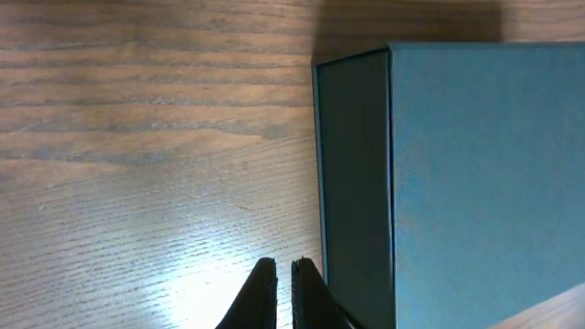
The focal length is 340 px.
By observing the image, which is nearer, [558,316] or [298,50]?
[298,50]

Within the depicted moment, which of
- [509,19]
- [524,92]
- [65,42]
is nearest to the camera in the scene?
[65,42]

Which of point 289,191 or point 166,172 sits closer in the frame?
point 166,172

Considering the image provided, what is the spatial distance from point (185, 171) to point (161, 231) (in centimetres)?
4.0

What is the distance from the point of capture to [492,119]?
196 mm

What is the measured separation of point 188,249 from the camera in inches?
8.56

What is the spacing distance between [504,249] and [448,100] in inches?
4.35

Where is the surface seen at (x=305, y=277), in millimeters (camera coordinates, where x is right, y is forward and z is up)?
(3, 79, -26)

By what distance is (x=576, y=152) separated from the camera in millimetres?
236

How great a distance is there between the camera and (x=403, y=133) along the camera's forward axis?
17.1 centimetres

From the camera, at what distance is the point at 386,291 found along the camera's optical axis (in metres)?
0.191

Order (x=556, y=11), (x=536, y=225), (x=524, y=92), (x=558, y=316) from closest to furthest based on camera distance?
(x=524, y=92), (x=536, y=225), (x=556, y=11), (x=558, y=316)

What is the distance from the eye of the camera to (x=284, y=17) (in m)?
0.222

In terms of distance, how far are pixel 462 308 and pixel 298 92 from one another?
173 mm

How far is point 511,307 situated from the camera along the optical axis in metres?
0.229

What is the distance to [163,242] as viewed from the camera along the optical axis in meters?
0.210

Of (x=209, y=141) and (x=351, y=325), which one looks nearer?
(x=209, y=141)

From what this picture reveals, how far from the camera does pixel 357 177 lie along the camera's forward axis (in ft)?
0.660

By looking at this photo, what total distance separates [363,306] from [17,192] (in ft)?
0.691

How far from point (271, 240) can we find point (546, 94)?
0.670ft

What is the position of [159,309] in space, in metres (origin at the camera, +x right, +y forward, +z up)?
(-0.086, 0.215, -0.093)

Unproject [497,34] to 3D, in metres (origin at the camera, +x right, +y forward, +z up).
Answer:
(0.188, 0.306, 0.119)

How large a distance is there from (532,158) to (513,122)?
3.3cm
